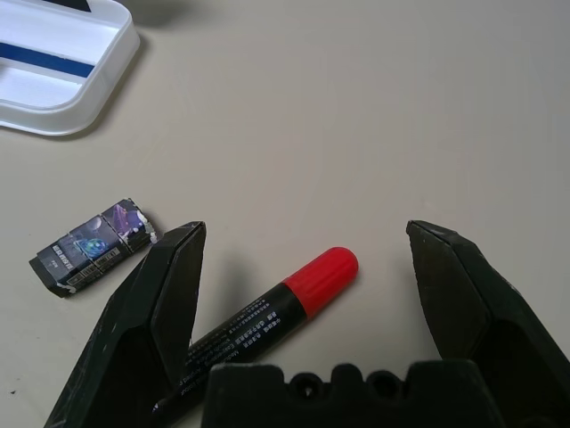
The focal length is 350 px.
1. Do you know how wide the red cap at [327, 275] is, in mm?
Something like 16 millimetres.
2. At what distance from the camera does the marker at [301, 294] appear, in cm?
It's about 13.4 centimetres away.
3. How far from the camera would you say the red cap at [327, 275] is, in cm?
14.0 centimetres.
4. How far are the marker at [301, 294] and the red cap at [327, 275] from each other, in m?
That's roughly 0.014 metres.
